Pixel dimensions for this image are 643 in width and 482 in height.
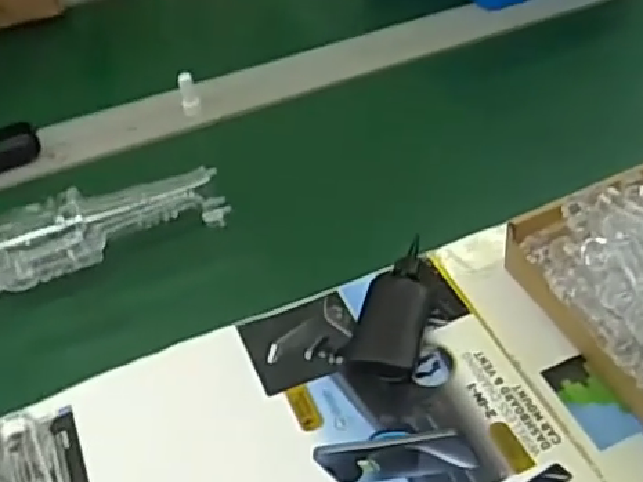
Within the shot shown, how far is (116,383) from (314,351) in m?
0.157

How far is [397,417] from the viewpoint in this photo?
586 millimetres

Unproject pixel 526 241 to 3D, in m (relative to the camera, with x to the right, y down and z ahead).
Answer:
(0.175, 0.000, 0.644)

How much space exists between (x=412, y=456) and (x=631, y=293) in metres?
0.203

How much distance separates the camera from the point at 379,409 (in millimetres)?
593

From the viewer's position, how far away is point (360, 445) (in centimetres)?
57.3

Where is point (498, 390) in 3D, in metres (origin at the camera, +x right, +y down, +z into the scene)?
(0.139, 0.116, 0.594)

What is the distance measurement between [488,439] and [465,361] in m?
0.073

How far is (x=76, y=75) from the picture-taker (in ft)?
3.896

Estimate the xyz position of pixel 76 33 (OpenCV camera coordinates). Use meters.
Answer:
(-0.358, -0.307, 1.158)

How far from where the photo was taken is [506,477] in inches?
21.28

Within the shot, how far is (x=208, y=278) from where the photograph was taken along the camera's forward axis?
79.2cm

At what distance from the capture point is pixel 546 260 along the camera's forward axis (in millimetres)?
623

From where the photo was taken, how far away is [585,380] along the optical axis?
59.2 centimetres

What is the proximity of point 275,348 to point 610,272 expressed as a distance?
0.272 m

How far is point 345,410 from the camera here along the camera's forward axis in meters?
0.594
